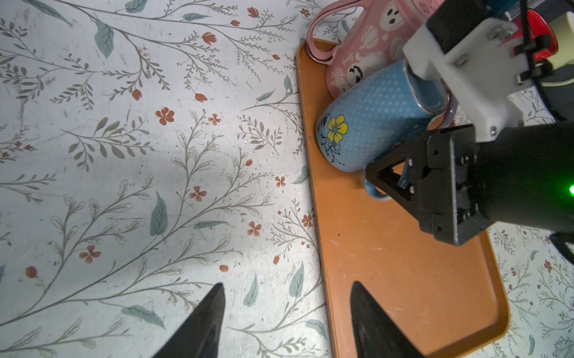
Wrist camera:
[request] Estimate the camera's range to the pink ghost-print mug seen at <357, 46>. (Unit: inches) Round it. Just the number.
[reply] 8
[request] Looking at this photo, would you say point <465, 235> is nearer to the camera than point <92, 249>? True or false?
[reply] true
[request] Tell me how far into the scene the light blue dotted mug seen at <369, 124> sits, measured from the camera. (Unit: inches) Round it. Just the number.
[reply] 7
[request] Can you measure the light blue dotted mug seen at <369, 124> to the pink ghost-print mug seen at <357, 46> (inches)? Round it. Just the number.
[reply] 3
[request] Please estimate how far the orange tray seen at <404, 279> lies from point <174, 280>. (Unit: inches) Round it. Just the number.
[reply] 10
